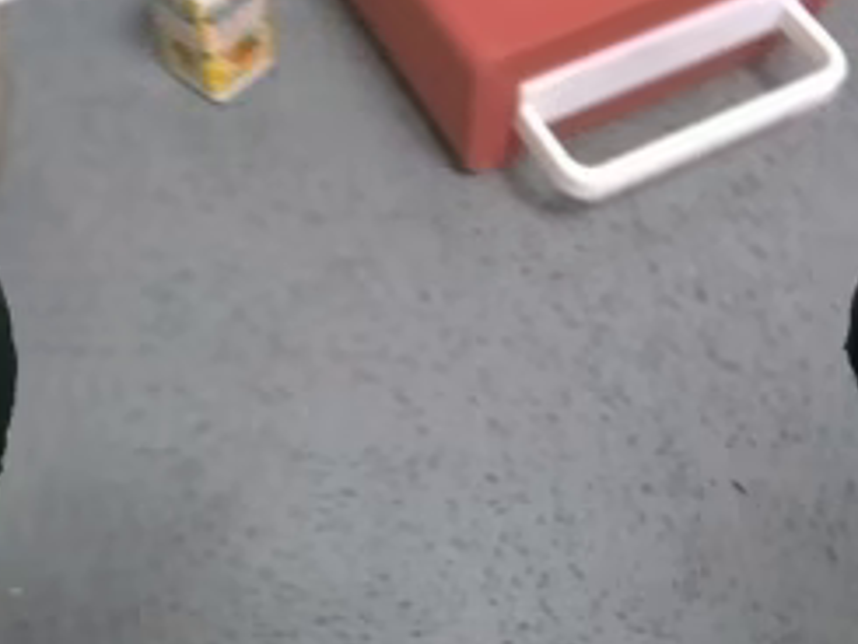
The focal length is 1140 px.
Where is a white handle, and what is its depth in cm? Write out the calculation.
Pixel: (719, 29)
Edge pixels: (654, 28), (706, 154)
Size in pixels = √((706 − 654)² + (154 − 28)²) = 136 px
True size ≈ 6.2 cm
Distance = focal length × true size ÷ size in pixels = 1140 × 6.2 ÷ 136 = 52.0 cm
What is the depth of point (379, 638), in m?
0.436
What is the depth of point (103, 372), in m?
0.496
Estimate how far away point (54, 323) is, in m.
0.509
